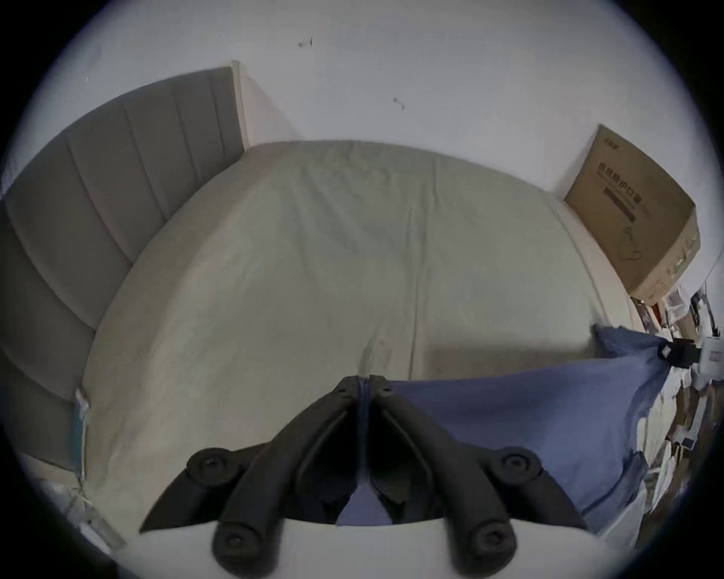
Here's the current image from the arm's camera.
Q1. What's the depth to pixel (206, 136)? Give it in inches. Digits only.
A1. 16.1

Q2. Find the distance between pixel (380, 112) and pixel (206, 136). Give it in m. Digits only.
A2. 0.581

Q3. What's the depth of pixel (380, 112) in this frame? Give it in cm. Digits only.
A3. 59.1

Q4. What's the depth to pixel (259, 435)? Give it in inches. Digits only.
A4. 6.5

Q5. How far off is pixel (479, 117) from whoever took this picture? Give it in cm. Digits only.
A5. 54.1

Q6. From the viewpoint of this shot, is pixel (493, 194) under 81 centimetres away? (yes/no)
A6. Yes.

